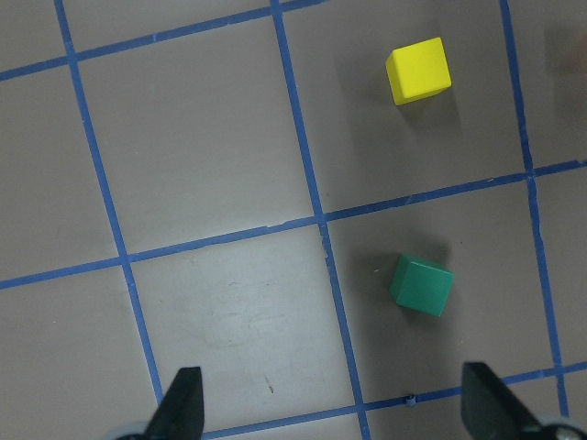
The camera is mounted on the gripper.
**Estimate the camera's range to the yellow cube seen at [420, 70]. (in cm) Tell me briefly.**
Close to 42.5 centimetres.

**how far is the yellow cube seen at [420, 70] from the green cube seen at [422, 284] in real life
(in cm) Tell me briefly.**
Somewhere around 22.2 centimetres.

**Before the grasp: does the green cube seen at [422, 284] fit within a 3 centimetres grip aperture?**
no

